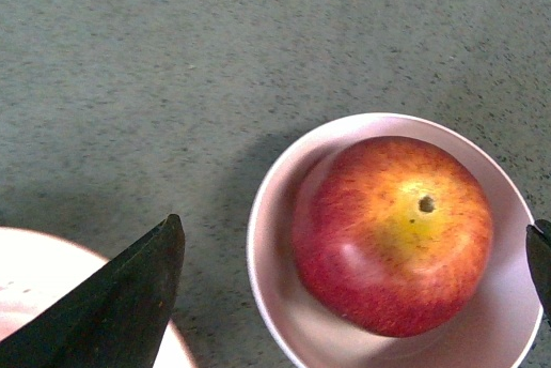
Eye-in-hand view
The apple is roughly 77 mm across.
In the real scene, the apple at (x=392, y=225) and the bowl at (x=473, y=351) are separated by 60 mm, point to point.
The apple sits 147 mm from the camera.
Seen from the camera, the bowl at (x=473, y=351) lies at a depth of 158 mm.
